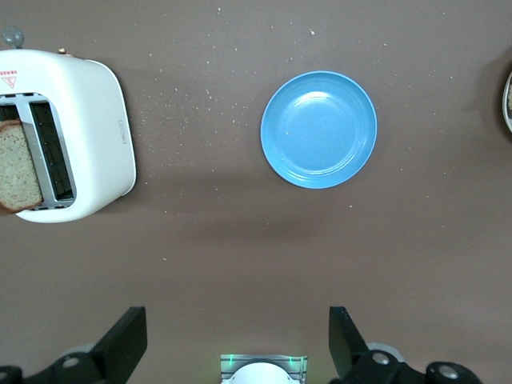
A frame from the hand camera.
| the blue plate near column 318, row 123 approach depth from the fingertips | 0.391 m. |
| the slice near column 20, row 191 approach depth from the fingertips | 0.219 m. |
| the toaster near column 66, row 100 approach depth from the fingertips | 0.229 m. |
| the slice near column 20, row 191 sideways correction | Left 0.284 m. |
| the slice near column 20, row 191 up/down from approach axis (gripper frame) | Up 0.048 m. |
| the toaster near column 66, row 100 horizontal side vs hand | Left. |
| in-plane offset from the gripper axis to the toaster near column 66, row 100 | Left 0.227 m, up 0.160 m. |
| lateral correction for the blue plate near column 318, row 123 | Right. |
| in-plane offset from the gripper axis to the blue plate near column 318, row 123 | Right 0.114 m, up 0.154 m. |
